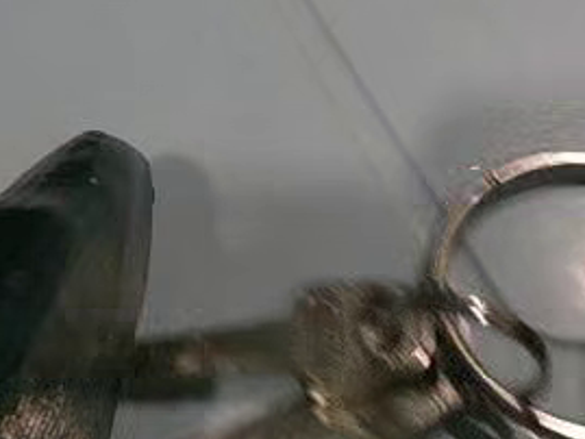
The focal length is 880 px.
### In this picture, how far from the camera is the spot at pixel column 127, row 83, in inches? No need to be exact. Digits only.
5

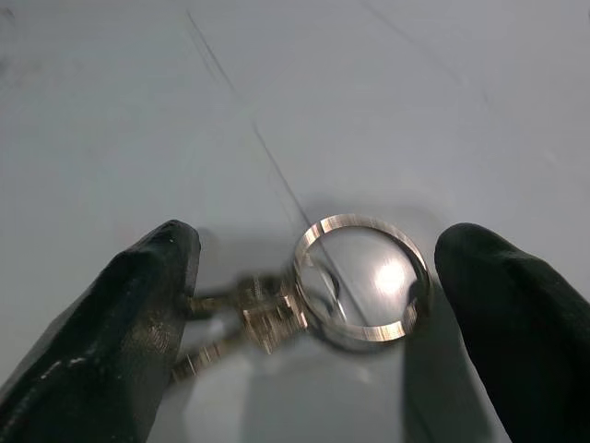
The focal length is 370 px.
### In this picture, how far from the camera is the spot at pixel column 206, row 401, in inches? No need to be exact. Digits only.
3

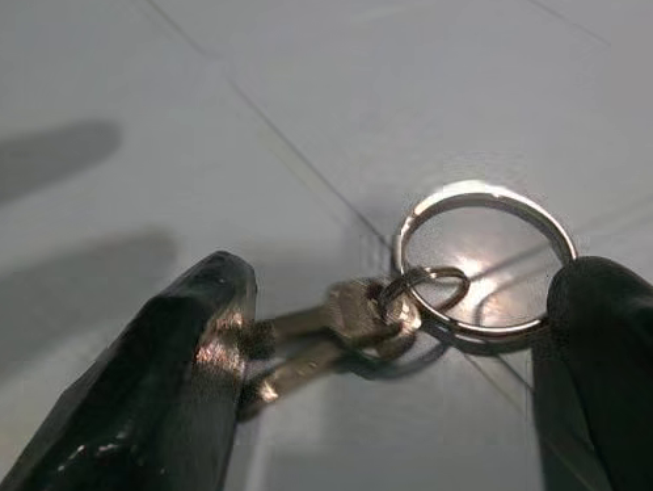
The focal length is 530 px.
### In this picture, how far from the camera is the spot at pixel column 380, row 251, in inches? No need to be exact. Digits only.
4

